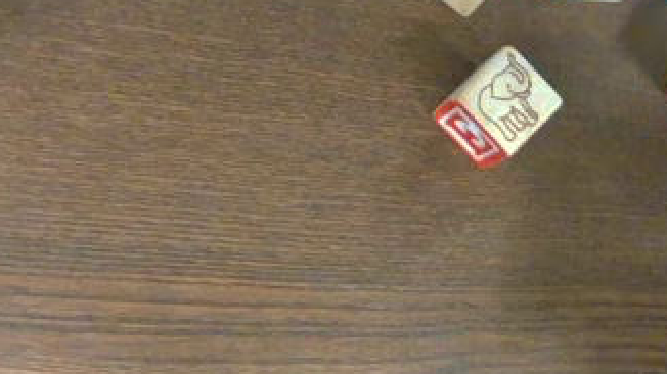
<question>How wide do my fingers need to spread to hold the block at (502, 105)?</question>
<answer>4.0 centimetres</answer>
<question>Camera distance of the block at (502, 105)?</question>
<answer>24.2 centimetres</answer>
